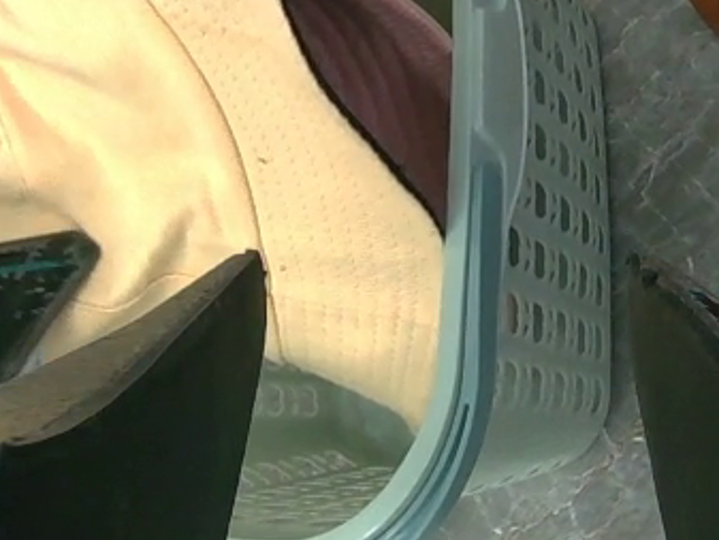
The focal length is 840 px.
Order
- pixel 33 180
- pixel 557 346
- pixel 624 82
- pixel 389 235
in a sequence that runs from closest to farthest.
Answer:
pixel 389 235
pixel 33 180
pixel 557 346
pixel 624 82

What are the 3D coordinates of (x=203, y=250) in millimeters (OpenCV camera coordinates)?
(-47, -6, 262)

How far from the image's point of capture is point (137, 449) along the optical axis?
0.094 meters

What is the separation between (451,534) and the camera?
402 millimetres

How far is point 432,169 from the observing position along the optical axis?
244mm

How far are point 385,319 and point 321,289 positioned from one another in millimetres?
21

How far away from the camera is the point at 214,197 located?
0.250 meters

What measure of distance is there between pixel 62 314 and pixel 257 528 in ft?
0.303

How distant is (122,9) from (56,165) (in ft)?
0.212

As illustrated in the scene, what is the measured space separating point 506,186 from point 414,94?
0.127 feet

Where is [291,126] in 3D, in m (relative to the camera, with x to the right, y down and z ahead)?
(-0.017, -0.037, 0.217)

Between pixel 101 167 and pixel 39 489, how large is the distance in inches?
7.87

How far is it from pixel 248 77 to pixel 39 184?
0.093 meters

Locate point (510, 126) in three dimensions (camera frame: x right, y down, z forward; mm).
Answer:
(47, -44, 252)

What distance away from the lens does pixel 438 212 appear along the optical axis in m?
0.239

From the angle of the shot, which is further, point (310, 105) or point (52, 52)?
point (52, 52)

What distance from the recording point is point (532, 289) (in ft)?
0.936

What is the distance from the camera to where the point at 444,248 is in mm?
231

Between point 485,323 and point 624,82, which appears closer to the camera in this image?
point 485,323

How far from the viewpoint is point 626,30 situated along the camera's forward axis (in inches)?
15.31

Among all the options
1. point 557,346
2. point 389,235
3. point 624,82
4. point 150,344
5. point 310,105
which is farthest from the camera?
point 624,82

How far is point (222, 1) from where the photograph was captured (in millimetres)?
198

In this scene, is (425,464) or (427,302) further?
(427,302)
